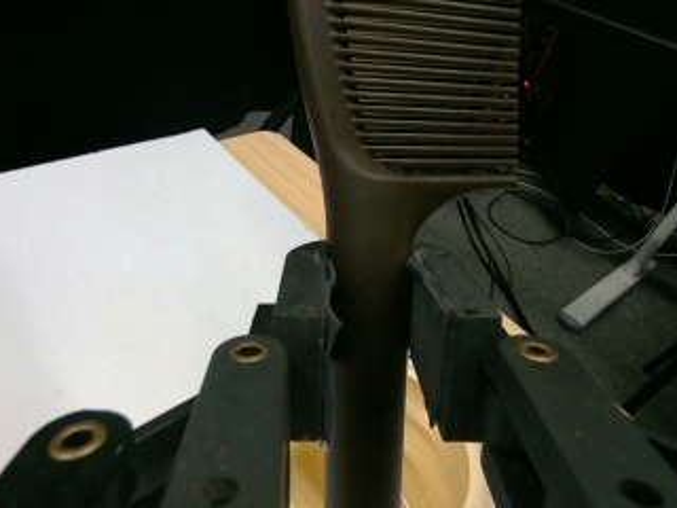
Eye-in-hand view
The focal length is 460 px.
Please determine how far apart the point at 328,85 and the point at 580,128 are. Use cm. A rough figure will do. roughly 169 centimetres
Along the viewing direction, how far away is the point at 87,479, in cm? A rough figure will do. roughly 5 centimetres
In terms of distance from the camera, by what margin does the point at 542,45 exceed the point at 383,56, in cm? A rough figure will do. roughly 160 centimetres
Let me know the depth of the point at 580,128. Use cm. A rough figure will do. roughly 153 centimetres
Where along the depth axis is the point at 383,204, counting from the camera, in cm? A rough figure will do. roughly 9 centimetres
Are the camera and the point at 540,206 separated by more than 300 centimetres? no
